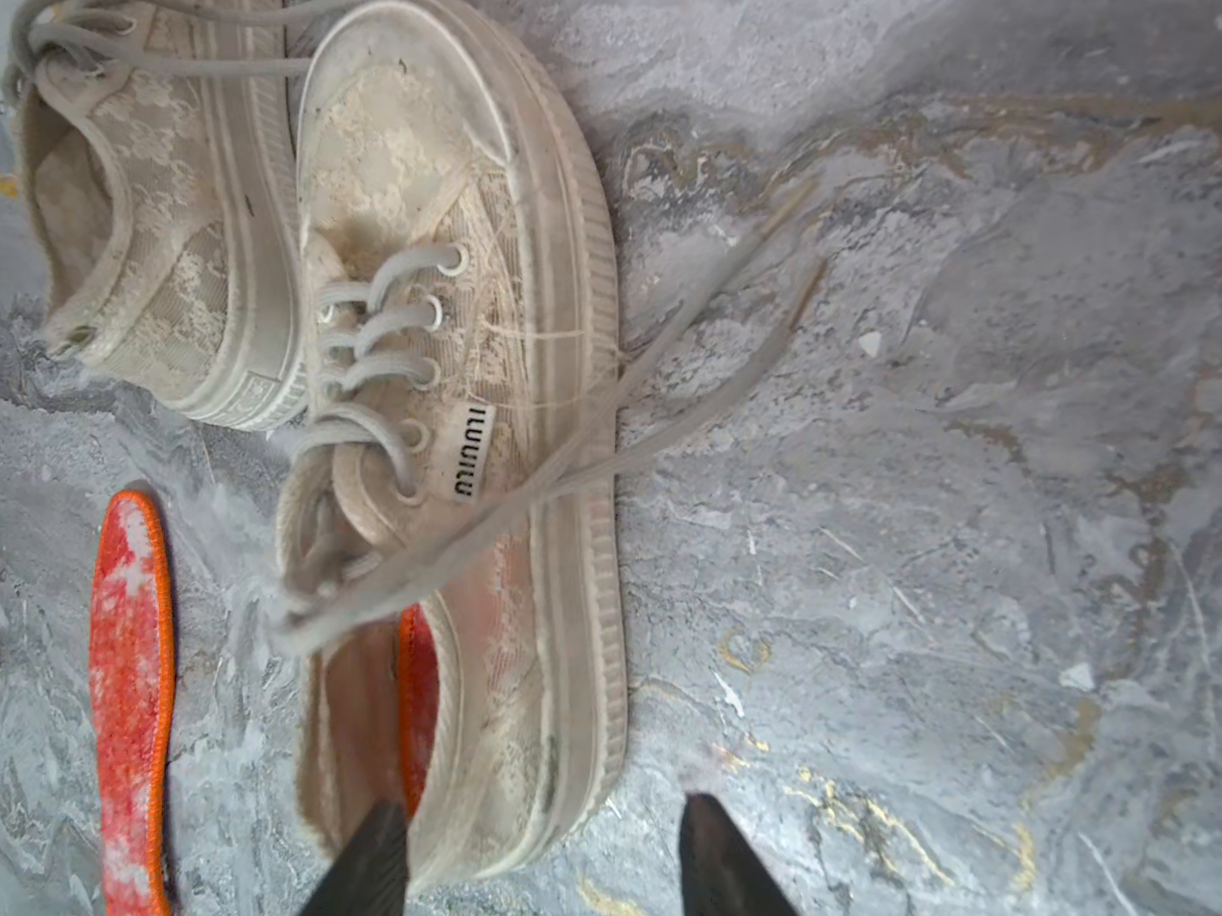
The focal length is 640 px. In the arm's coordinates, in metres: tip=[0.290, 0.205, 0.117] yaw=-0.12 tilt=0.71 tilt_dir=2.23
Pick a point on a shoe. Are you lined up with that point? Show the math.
Shoe: pixel (474, 203)
Going straight down, the gripper lands at: (738, 665)
Gap right in the picture ≈ -0.061 m
Gap up in the picture ≈ 0.123 m
Picture right, in the arm's axes = (cos(yaw), sin(yaw)) = (cos(-0.12), sin(-0.12)) = (0.993, -0.120)
Picture up, in the arm's axes = (-sin(yaw), cos(yaw)) = (0.120, 0.993)
Move = gap right · picture right + gap up · picture up = -0.061 · (0.993, -0.120) + 0.123 · (0.120, 0.993) = (-0.046, 0.129) m
Target = tip + move = (0.290, 0.205) + (-0.046, 0.129) = (0.244, 0.334) m
Length of the move = √((-0.046)² + 0.129²) = 0.137 m
Lined up (within 0.02 m)? 0.137 ≥ 0.02, so no
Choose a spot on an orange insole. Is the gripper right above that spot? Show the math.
Orange insole: pixel (133, 593)
Going straight down, the gripper lands at: (738, 665)
Gap right in the picture ≈ -0.309 m
Gap up in the picture ≈ -0.005 m, after correcting for the viewing angle (in raw pixels, the point is above the landing spot)
Picture right, in the arm's axes = (cos(yaw), sin(yaw)) = (cos(-0.12), sin(-0.12)) = (0.993, -0.120)
Picture up, in the arm's axes = (-sin(yaw), cos(yaw)) = (0.120, 0.993)
Move = gap right · picture right + gap up · picture up = -0.309 · (0.993, -0.120) + (-0.005) · (0.120, 0.993) = (-0.307, 0.032) m
Target = tip + move = (0.290, 0.205) + (-0.307, 0.032) = (-0.017, 0.237) m
Length of the move = √((-0.307)² + 0.032²) = 0.309 m
Lined up (within 0.02 m)? 0.309 ≥ 0.02, so no
